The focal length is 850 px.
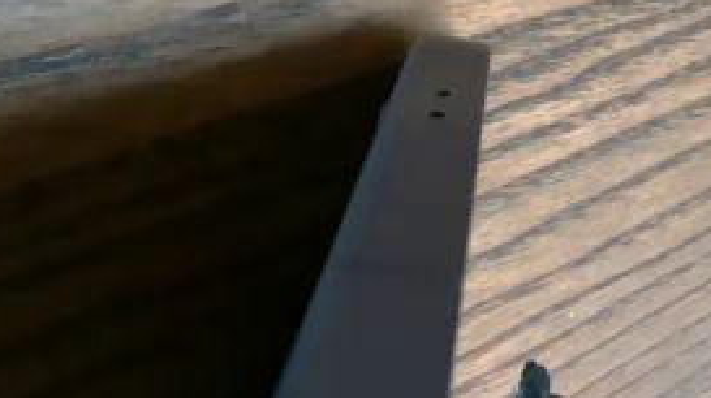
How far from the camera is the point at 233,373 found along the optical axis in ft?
0.316

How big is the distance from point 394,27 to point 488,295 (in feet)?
0.153

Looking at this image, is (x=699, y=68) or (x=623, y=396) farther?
(x=623, y=396)

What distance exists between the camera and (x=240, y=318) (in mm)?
93

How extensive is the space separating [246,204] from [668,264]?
0.290 feet

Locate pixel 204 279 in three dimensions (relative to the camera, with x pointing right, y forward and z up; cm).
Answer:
(-1.5, 8.8, -0.8)

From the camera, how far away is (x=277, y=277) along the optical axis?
0.093 metres

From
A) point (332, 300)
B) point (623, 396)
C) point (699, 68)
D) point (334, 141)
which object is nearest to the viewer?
point (332, 300)

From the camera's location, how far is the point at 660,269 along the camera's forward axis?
0.144 m

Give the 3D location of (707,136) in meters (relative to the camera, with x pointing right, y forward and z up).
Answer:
(0.057, 0.133, 0.010)

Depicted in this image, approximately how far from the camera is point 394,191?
71mm

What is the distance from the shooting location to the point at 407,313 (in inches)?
2.39

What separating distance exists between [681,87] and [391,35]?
0.057 m

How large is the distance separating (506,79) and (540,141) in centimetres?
1.3

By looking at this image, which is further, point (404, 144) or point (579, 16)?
point (579, 16)

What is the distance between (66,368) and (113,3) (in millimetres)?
35

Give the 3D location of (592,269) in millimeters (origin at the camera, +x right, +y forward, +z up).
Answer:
(37, 131, -11)

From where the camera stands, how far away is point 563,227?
121 mm

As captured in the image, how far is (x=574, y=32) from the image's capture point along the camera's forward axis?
10.3 cm

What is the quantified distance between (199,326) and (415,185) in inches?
1.24

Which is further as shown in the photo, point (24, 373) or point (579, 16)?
point (579, 16)

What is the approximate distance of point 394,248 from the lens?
6.6cm

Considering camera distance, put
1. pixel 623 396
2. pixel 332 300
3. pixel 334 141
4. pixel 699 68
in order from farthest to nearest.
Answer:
pixel 623 396
pixel 699 68
pixel 334 141
pixel 332 300
